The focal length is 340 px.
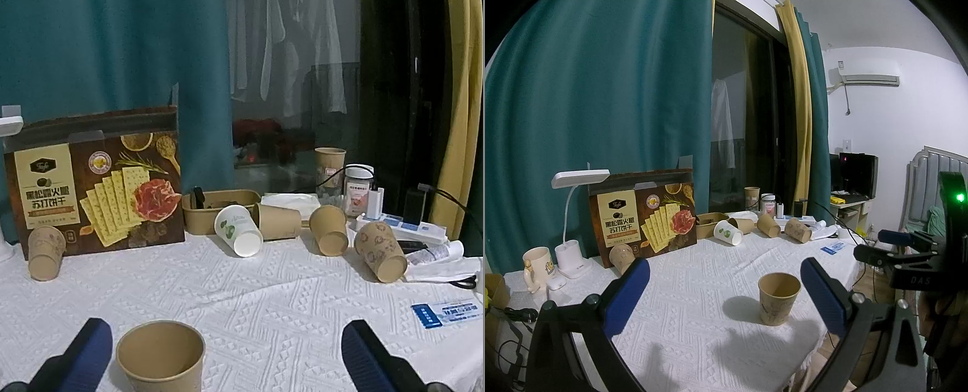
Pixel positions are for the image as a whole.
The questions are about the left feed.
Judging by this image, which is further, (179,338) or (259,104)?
(259,104)

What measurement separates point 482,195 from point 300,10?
1.102m

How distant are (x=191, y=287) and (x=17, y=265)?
36.0 cm

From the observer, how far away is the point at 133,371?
24.9cm

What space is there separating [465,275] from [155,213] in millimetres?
565

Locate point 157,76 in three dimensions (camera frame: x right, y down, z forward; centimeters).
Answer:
(-17.4, -25.6, 66.3)

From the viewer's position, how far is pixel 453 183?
0.926 m

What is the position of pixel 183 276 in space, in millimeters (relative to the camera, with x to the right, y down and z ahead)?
(-92, 128, 520)

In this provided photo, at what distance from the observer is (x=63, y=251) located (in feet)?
1.817

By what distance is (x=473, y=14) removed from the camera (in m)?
0.745

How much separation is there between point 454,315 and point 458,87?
778mm

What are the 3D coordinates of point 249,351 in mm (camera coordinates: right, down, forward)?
(10, 177, 353)

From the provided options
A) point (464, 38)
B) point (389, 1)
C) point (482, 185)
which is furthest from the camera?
point (389, 1)

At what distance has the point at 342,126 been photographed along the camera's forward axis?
1425mm

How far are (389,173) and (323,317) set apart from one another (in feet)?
3.221

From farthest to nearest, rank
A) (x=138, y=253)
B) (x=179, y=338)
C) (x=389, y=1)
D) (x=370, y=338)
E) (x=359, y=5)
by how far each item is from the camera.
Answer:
(x=359, y=5), (x=389, y=1), (x=138, y=253), (x=179, y=338), (x=370, y=338)

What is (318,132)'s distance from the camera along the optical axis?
1553 millimetres

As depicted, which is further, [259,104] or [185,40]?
[259,104]

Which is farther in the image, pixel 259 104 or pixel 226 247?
pixel 259 104

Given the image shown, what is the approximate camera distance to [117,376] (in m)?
0.307

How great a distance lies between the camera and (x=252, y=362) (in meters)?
0.337

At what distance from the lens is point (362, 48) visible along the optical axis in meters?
1.253

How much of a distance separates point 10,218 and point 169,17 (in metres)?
0.563
